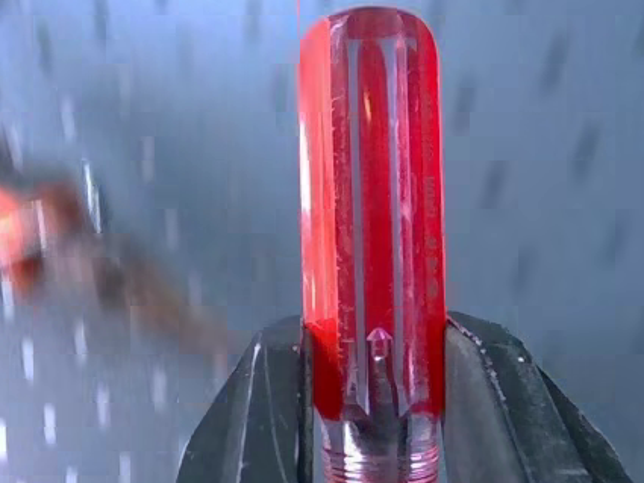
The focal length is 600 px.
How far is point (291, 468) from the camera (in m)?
0.066
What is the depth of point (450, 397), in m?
0.095
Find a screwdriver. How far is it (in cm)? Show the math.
Location: (373, 255)
Opposite edges: (303, 321), (446, 316)
Size in the image = sqrt((446 - 303)^2 + (321 - 316)^2) = 143 px
Real size ≈ 2.3 cm
Depth = focal length * real size / size in the image = 600 * 2.3 / 143 = 9.7 cm
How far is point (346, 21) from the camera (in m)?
0.091
